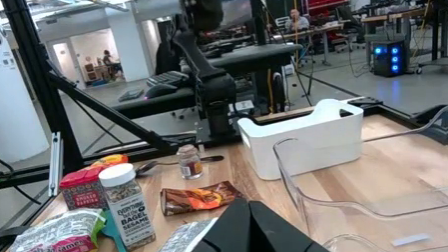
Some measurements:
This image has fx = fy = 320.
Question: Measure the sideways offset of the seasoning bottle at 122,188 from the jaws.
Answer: 0.133 m left.

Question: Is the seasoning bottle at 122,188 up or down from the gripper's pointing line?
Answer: Down.

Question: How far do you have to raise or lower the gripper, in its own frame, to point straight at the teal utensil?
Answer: 0.212 m down.

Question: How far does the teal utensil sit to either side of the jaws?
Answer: 0.161 m left.

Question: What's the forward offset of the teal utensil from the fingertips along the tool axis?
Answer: 0.303 m.

